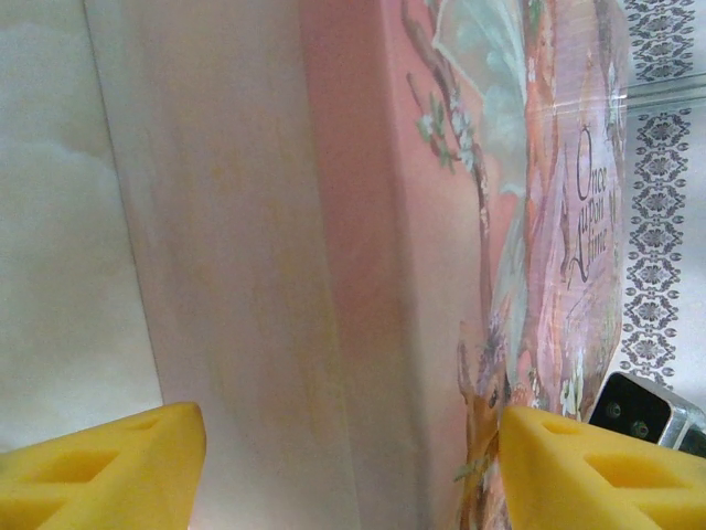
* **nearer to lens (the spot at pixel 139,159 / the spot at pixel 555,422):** the spot at pixel 555,422
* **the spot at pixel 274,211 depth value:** 3.3 inches
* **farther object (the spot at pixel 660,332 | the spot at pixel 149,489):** the spot at pixel 660,332
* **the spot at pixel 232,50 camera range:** 3.2 inches
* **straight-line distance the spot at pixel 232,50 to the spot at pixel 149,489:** 3.1 inches
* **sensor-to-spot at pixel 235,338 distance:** 3.9 inches
